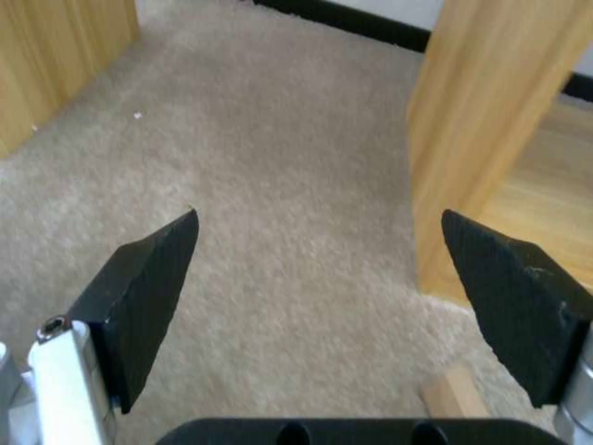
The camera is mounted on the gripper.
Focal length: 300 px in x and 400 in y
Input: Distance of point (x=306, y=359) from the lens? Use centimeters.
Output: Roughly 38.0 cm.
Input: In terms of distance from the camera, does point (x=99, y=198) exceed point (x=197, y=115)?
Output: No.
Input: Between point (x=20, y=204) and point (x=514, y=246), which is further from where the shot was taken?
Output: It would be point (x=20, y=204).
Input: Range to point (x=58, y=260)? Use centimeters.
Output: It's roughly 39.8 cm from the lens.
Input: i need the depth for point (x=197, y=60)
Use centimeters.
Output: It's roughly 69.1 cm from the lens.
